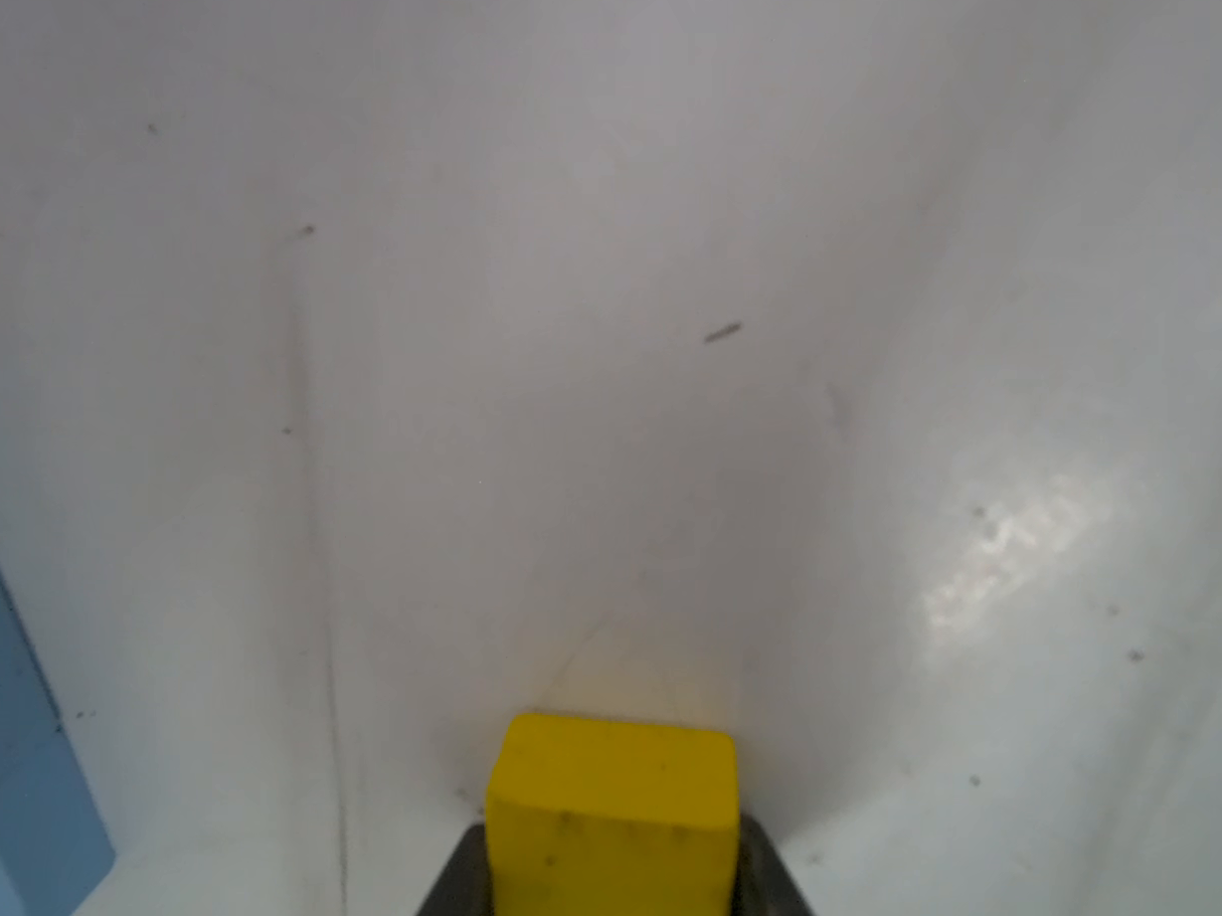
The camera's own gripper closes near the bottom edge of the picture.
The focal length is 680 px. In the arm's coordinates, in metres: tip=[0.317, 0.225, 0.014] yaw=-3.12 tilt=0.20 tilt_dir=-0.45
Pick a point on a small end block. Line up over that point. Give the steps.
Small end block: at (613, 791)
Going straight down, the gripper lands at: (612, 869)
Gap right in the image: about 0.000 m
Gap up in the image: about 0.019 m
Image right, in the arm's axes = (cos(yaw), sin(yaw)) = (cos(-3.12), sin(-3.12)) = (-1.000, -0.022)
Image up, in the arm's axes = (-sin(yaw), cos(yaw)) = (0.022, -1.000)
Move = gap right * image right + gap up * image up = 0.000 * (-1.000, -0.022) + 0.019 * (0.022, -1.000) = (0.000, -0.019) m
Target = tip + move = (0.317, 0.225) + (0.000, -0.019) = (0.317, 0.206) m
Length of the move = sqrt(0.000^2 + (-0.019)^2) = 0.019 m
Lined up already (within 0.02 m)? 0.019 < 0.02, so yes
